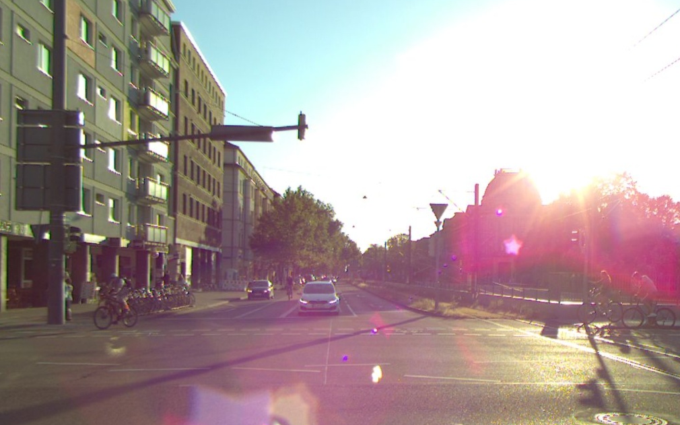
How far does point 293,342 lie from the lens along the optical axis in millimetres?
14777

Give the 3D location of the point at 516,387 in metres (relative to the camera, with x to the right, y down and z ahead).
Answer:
(2.35, 2.25, 8.58)

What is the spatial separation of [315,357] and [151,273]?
137ft

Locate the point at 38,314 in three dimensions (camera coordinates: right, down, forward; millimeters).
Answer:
(-10992, 3694, 25941)

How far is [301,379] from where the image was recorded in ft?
30.5

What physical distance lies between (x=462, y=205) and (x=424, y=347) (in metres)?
28.8

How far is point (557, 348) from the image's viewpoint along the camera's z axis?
13632 mm

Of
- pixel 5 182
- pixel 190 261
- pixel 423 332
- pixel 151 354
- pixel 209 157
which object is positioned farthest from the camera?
pixel 209 157

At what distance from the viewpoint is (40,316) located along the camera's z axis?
81.7ft

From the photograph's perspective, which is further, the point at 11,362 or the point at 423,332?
the point at 423,332

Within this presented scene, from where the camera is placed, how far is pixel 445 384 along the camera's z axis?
8846mm

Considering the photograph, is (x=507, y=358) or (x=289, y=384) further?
(x=507, y=358)

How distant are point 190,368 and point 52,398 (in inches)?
109

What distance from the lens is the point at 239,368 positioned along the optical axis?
10527mm

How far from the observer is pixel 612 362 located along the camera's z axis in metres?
11.4

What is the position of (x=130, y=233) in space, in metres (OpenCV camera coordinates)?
(-12.80, 1.35, 43.37)

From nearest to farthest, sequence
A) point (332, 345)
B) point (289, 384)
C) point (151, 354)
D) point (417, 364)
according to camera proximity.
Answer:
point (289, 384) < point (417, 364) < point (151, 354) < point (332, 345)

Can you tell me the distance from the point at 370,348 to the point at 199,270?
170ft

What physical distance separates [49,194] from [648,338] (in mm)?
19171

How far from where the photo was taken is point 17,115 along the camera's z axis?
78.9ft

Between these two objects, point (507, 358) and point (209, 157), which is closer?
point (507, 358)

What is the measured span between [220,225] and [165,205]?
23.1 meters

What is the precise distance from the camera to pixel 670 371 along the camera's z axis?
33.4ft
